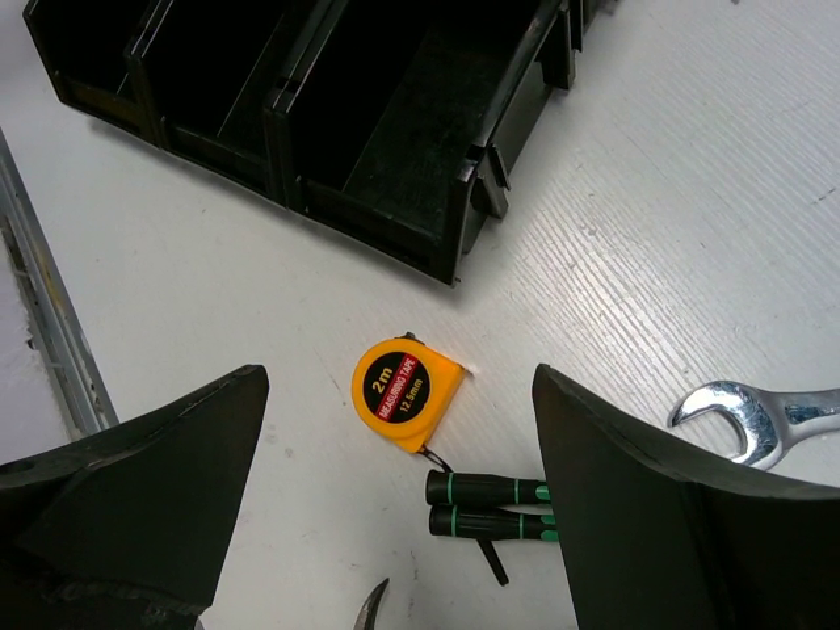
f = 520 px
Slicing the image top to bottom at a point between the silver wrench at pixel (754,414) and the tape measure at pixel (404,393), would the tape measure at pixel (404,393) be in the left or right half?
(a) right
(b) left
(b) left

Scanning the image left to right, which of the silver wrench at pixel (754,414) or the tape measure at pixel (404,393) would the arm reach last?
(a) the silver wrench
(b) the tape measure
(a) the silver wrench

